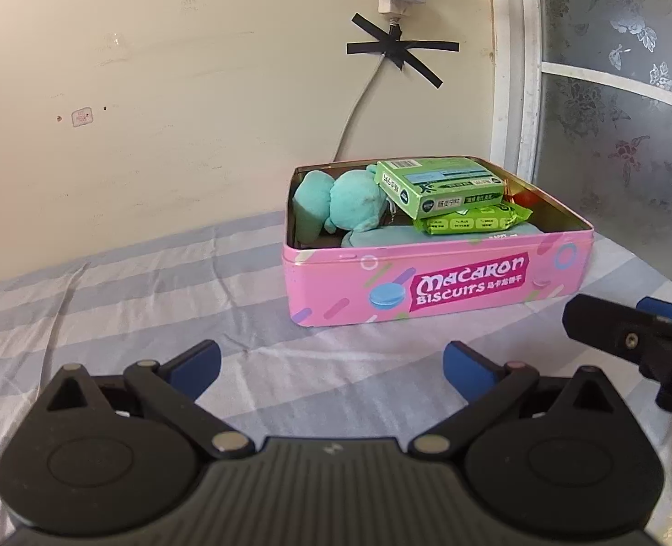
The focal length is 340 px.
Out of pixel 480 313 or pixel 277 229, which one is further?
pixel 277 229

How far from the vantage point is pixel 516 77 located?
0.527 meters

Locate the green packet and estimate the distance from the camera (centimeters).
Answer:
[471, 219], 31.4 centimeters

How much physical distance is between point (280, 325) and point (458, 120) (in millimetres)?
529

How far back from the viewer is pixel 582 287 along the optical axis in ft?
0.958

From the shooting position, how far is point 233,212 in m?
0.517

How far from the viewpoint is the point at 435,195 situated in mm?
292

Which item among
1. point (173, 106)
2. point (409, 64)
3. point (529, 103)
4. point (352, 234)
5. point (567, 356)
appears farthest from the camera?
point (529, 103)

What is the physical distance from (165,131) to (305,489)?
1.632 feet

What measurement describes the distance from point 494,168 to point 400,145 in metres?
0.185

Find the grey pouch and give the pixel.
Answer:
[384,237]

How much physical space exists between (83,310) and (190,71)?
34.4cm

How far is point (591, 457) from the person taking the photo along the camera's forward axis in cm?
4.6

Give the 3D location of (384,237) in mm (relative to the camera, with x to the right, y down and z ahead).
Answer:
(47, -35, 326)

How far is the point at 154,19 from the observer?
321mm

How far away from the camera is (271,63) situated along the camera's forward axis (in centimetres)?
42.2

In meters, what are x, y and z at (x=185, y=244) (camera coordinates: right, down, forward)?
(-0.208, -0.039, 0.439)

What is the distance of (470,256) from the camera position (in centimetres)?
24.8

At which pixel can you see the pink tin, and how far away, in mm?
(431, 285), 260 mm

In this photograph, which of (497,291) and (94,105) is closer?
(497,291)
